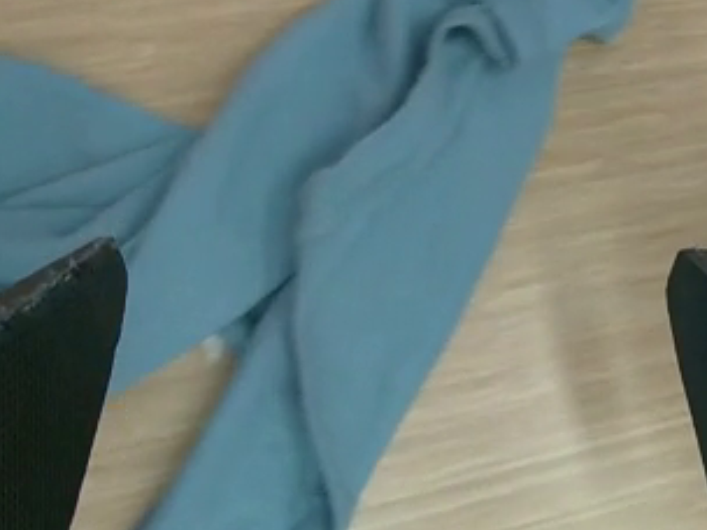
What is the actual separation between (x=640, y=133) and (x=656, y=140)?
11mm

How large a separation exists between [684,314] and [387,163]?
0.331 metres

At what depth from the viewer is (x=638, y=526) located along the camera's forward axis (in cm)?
49.1

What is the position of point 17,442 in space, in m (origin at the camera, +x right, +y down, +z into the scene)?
(-0.039, 0.020, 0.113)

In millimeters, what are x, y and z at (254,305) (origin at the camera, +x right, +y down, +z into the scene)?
(-48, 19, 468)

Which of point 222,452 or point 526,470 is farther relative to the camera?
point 526,470

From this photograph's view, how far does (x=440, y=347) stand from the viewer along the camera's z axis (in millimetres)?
479

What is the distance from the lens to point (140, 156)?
1.525 ft

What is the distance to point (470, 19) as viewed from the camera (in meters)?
0.455

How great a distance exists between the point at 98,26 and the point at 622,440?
0.352 m

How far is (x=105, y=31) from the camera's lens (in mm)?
473

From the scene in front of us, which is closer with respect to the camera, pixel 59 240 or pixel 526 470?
pixel 59 240

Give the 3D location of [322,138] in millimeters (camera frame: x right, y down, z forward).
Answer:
(-16, -67, 481)

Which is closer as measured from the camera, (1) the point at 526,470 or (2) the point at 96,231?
(2) the point at 96,231

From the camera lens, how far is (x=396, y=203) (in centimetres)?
47.1

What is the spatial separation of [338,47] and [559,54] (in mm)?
124

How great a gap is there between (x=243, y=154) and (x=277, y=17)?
0.267 feet

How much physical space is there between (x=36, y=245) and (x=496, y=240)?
0.758ft

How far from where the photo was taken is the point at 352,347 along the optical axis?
469 millimetres

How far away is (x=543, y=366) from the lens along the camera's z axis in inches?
19.34

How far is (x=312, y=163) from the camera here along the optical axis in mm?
480
